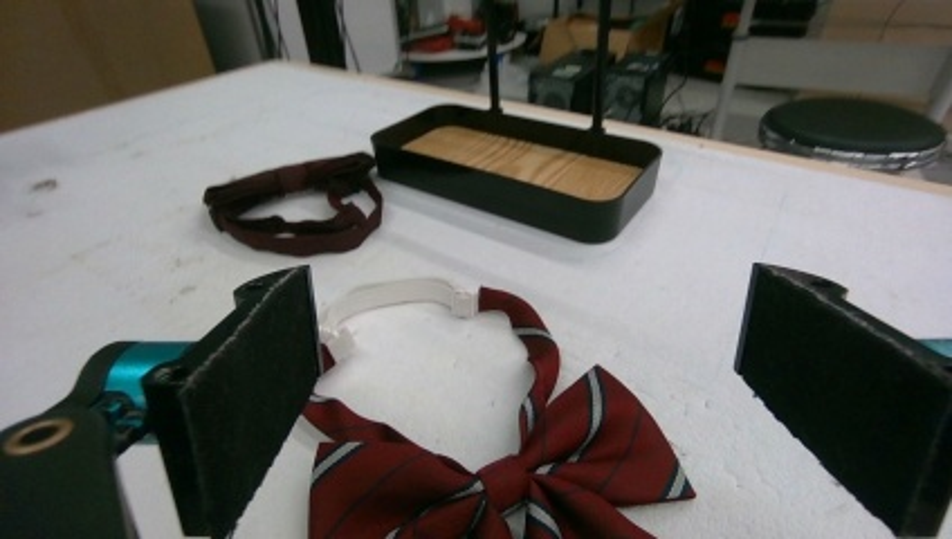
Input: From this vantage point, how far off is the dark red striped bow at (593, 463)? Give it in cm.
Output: 17 centimetres
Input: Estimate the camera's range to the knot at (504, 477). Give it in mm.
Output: 162 millimetres
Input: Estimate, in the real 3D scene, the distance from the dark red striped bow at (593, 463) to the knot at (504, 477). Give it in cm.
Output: 3 centimetres
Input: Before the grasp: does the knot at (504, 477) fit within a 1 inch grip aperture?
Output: yep
